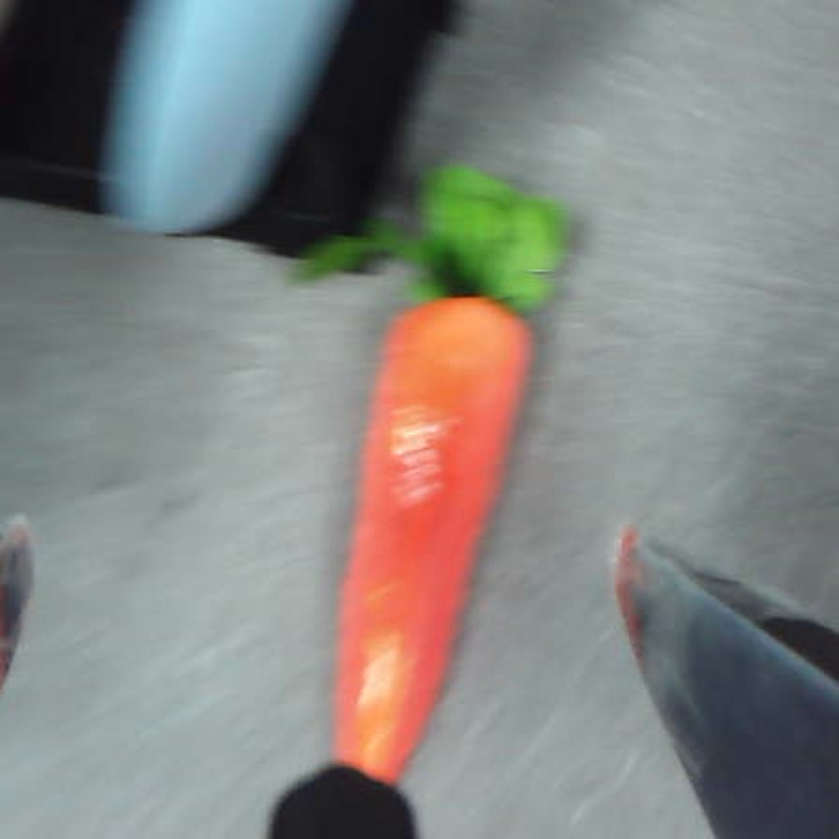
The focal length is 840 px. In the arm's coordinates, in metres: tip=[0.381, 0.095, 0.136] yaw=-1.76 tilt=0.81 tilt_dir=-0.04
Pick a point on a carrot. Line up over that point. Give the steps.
Carrot: pixel (457, 351)
Going straight down, the gripper lands at: (383, 640)
Offset right in the image ≈ 0.024 m
Offset up in the image ≈ 0.076 m
Image right, in the arm's axes = (cos(yaw), sin(yaw)) = (cos(-1.76), sin(-1.76)) = (-0.188, -0.982)
Image up, in the arm's axes = (-sin(yaw), cos(yaw)) = (0.982, -0.188)
Move = offset right × image right + offset up × image up = 0.024 × (-0.188, -0.982) + 0.076 × (0.982, -0.188) = (0.070, -0.038) m
New position = tip + move = (0.381, 0.095) + (0.070, -0.038) = (0.451, 0.057) m
Distance to move = √(0.070² + (-0.038)²) = 0.080 m
Lined up before moving (within 0.02 m)? 0.080 ≥ 0.02, so no
